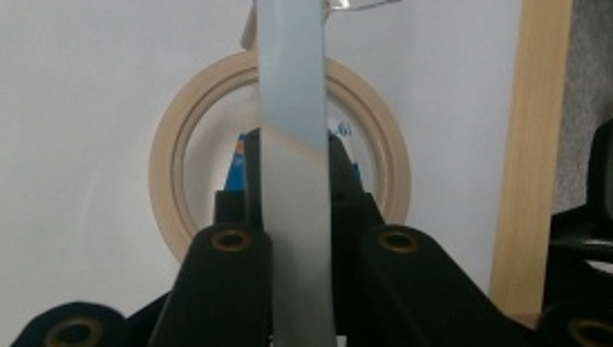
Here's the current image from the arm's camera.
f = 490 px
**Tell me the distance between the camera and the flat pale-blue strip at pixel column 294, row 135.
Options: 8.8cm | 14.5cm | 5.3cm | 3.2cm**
8.8cm

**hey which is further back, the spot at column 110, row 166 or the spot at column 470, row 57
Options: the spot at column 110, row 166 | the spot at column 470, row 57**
the spot at column 470, row 57

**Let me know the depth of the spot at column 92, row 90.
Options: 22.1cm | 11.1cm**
22.1cm

